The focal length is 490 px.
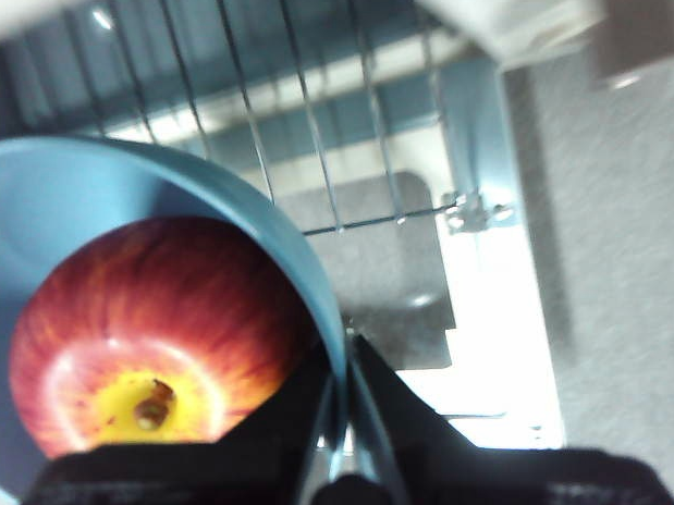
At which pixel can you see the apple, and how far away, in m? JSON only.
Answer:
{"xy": [152, 342], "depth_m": 0.106}

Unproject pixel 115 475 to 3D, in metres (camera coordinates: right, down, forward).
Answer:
(-0.024, 0.024, 0.053)

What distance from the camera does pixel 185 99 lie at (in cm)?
26.1

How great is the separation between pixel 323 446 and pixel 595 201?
170 millimetres

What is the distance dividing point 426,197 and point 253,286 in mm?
142

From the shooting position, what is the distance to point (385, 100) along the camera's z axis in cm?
23.2

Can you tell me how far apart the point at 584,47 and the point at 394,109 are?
0.268 feet

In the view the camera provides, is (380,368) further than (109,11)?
No

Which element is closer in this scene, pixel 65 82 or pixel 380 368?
pixel 380 368

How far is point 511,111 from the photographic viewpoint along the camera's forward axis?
0.704ft

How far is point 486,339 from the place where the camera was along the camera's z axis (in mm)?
244

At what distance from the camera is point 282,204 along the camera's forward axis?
10.53 inches

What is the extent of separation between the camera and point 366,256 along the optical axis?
10.13 inches

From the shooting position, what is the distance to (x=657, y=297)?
21.1 centimetres

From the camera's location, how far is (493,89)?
21.4 cm

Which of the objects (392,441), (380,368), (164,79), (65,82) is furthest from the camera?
(65,82)

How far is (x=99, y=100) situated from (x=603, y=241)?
27.2 centimetres

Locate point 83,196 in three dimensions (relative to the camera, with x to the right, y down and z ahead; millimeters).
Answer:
(-68, -15, 133)
